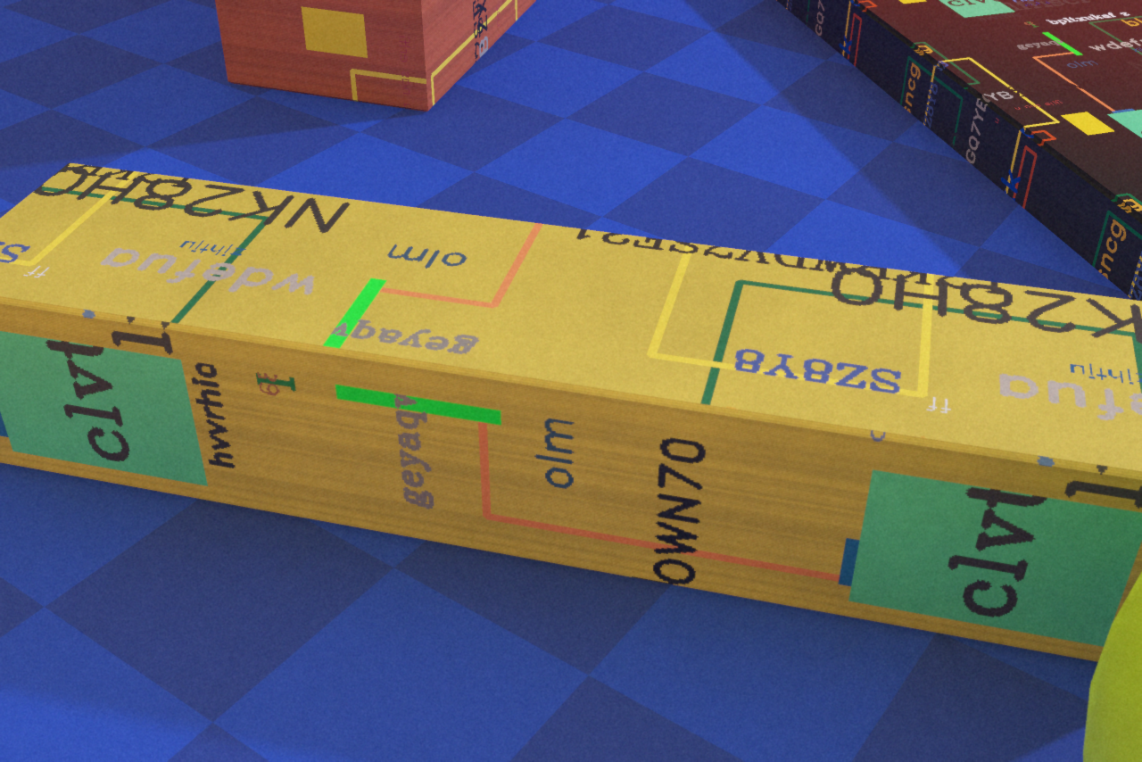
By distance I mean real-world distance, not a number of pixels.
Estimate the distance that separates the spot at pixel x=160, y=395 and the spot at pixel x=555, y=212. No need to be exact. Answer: 118 millimeters
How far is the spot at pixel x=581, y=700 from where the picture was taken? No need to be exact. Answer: 184 millimeters
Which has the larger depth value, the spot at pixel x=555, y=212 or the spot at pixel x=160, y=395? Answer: the spot at pixel x=555, y=212
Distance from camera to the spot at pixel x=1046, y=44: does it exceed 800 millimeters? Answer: no
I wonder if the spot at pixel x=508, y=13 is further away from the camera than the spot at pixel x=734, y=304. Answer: yes
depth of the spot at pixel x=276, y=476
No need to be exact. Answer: 209 millimeters
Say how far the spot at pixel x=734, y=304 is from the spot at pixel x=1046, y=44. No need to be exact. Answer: 182 millimeters
